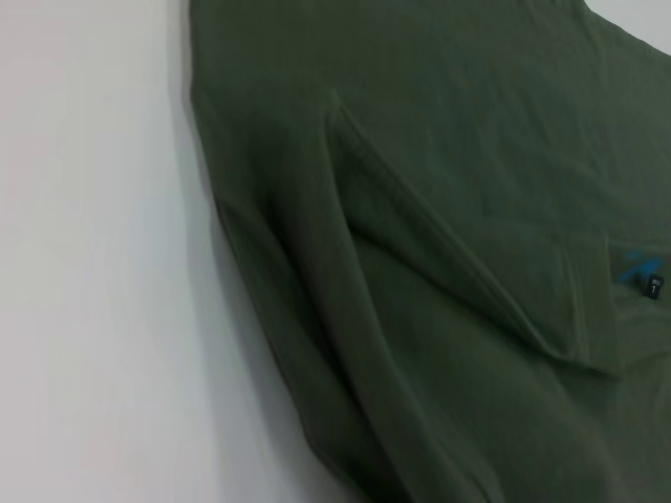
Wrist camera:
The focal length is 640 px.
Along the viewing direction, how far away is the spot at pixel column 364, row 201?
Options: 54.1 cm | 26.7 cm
26.7 cm
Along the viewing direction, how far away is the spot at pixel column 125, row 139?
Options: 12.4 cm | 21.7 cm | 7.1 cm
21.7 cm
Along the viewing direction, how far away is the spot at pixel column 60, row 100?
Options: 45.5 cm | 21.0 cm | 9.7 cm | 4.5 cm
21.0 cm
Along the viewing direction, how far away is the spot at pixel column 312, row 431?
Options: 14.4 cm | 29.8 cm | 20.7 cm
20.7 cm
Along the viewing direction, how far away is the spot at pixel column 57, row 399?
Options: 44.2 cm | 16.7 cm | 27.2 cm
16.7 cm
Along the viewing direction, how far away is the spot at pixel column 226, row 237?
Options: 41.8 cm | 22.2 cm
22.2 cm
